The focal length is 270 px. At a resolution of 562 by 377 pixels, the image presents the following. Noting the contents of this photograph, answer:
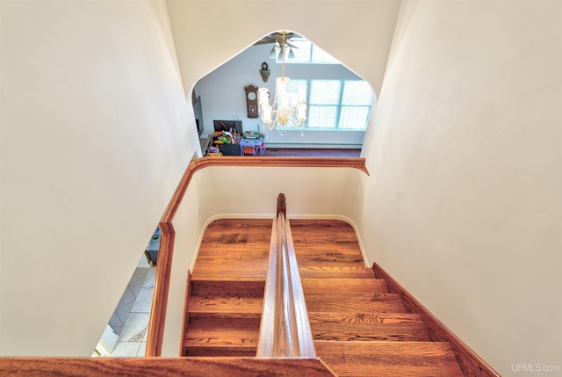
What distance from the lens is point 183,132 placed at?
9.08 ft

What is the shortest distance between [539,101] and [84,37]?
192 centimetres

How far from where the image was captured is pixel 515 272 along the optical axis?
41.7 inches

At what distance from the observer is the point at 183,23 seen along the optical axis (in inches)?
93.8

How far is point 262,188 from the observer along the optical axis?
3852mm

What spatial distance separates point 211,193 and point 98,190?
2.40m

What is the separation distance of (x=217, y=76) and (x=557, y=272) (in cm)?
661

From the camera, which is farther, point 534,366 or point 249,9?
point 249,9

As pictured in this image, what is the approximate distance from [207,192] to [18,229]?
2.69 metres

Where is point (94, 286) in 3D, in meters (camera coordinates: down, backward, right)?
(0.48, -1.33, -0.92)

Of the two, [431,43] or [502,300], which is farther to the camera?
[431,43]

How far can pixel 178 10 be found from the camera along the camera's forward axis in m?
2.32

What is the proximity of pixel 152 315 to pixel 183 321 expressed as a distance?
684 millimetres

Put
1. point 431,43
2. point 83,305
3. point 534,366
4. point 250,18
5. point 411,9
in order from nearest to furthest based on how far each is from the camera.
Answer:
point 534,366 → point 83,305 → point 431,43 → point 411,9 → point 250,18

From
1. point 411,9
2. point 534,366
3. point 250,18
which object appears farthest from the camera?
point 250,18

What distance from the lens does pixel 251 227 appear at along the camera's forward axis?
3943 mm

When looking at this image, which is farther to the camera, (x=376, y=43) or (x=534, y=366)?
(x=376, y=43)

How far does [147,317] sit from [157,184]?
2.60 m

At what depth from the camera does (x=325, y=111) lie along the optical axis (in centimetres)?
695

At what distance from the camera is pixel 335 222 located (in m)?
4.06

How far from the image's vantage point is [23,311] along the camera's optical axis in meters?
0.97

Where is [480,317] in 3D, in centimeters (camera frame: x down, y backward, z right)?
(60, -125, 93)

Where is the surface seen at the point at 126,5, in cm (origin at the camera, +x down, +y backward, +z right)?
(-111, -163, -93)
